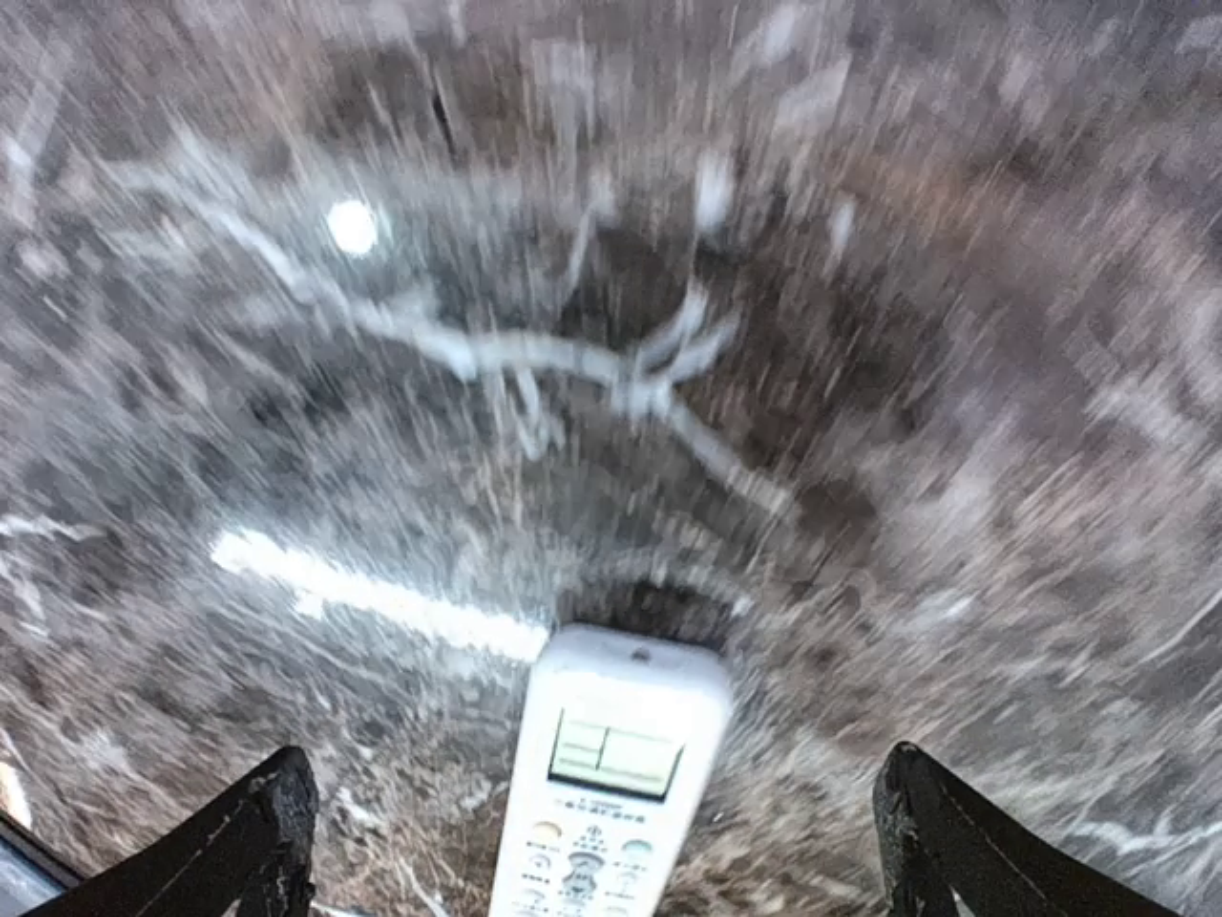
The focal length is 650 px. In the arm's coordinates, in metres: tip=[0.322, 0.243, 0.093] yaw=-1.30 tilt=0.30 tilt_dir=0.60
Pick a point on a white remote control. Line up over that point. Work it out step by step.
White remote control: at (625, 717)
Spot straight below the gripper: (621, 636)
Gap right in the picture ~ 0.001 m
Gap up in the picture ~ -0.018 m
Picture right, in the arm's axes = (cos(yaw), sin(yaw)) = (cos(-1.30), sin(-1.30)) = (0.267, -0.964)
Picture up, in the arm's axes = (-sin(yaw), cos(yaw)) = (0.964, 0.267)
Move = gap right * picture right + gap up * picture up = 0.001 * (0.267, -0.964) + (-0.018) * (0.964, 0.267) = (-0.017, -0.006) m
Target = tip + move = (0.322, 0.243) + (-0.017, -0.006) = (0.305, 0.237) m
Distance to move = sqrt((-0.017)**2 + (-0.006)**2) = 0.018 m
Lined up to begin with (within 0.02 m)? 0.018 < 0.02, so yes
